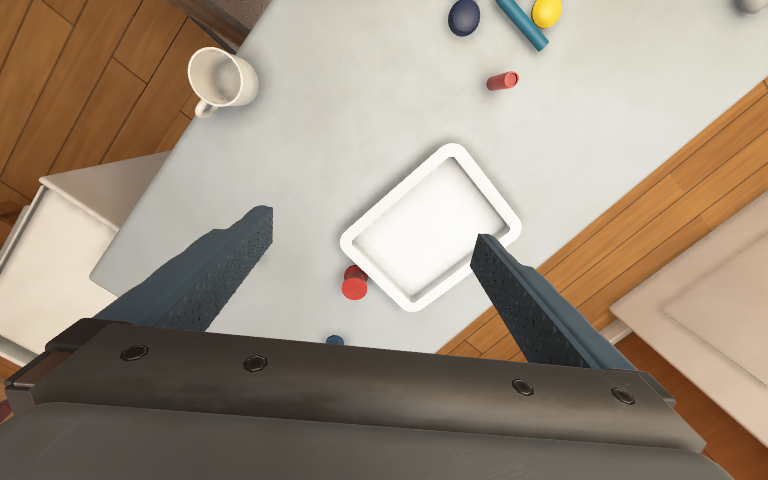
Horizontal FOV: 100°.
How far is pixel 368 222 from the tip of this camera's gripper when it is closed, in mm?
421

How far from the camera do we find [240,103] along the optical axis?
0.536m

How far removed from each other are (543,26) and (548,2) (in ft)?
0.105

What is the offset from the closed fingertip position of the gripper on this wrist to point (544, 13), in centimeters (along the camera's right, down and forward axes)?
(26.2, -36.2, 31.3)

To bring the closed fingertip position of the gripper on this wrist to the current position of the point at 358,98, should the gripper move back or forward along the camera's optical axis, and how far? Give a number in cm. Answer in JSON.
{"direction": "forward", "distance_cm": 36.9}

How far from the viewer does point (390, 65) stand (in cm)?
55.9

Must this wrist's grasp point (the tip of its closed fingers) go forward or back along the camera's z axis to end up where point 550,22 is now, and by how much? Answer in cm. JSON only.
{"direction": "forward", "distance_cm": 32.3}

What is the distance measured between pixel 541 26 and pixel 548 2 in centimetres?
3.2

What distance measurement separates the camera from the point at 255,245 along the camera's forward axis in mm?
171

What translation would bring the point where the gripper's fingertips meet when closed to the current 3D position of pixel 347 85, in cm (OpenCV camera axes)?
(-5.9, -26.9, 36.1)

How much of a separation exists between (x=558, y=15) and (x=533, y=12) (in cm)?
4.1

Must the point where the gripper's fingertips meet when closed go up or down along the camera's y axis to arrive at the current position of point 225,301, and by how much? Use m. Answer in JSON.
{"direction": "down", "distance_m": 0.028}

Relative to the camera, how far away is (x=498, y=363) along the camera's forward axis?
79 mm

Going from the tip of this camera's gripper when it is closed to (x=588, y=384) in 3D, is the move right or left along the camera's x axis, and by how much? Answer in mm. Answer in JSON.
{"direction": "right", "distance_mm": 53}

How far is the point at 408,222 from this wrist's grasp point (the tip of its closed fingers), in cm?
45.8

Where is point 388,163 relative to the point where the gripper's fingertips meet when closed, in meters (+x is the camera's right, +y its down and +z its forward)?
(0.014, -0.144, 0.412)

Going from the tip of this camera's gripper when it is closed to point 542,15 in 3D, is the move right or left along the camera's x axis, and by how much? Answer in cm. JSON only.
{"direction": "right", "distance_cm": 26.1}

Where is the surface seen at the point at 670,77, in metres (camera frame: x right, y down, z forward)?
(0.506, -0.287, 0.575)

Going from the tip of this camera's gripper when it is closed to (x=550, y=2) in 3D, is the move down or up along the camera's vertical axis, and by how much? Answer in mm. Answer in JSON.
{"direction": "up", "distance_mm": 375}

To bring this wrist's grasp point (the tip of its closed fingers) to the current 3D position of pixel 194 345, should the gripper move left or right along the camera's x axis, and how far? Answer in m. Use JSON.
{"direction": "left", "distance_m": 0.036}
